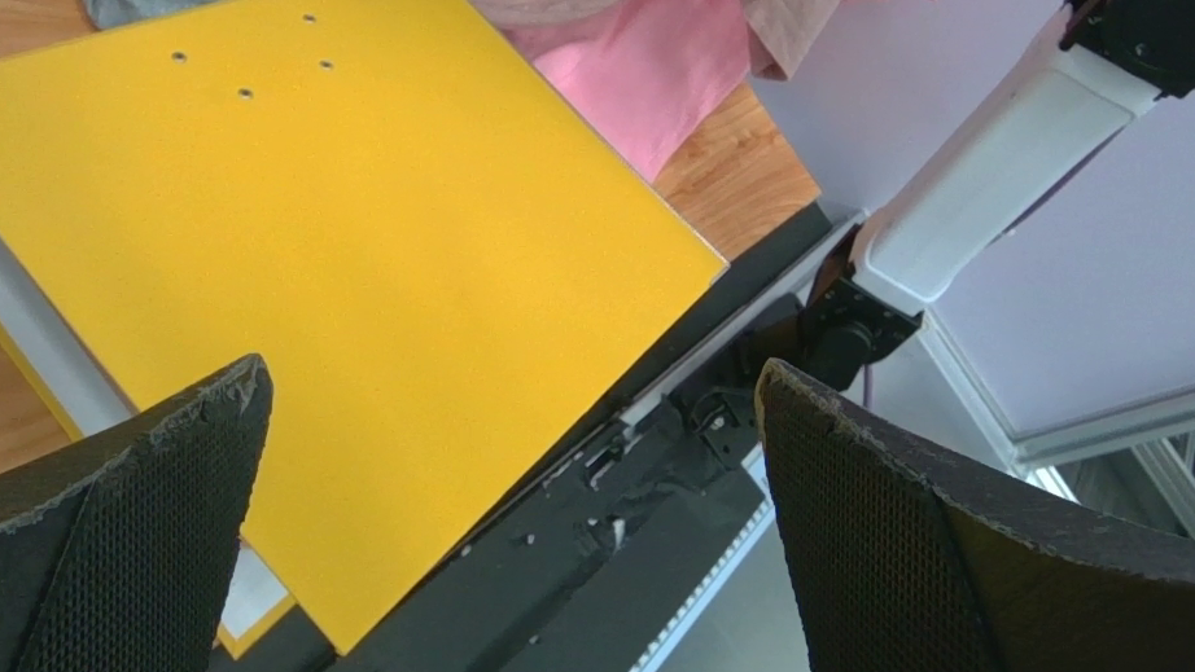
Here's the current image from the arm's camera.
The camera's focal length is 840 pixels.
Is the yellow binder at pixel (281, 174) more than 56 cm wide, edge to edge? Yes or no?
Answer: no
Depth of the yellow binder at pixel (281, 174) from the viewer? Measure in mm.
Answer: approx. 393 mm
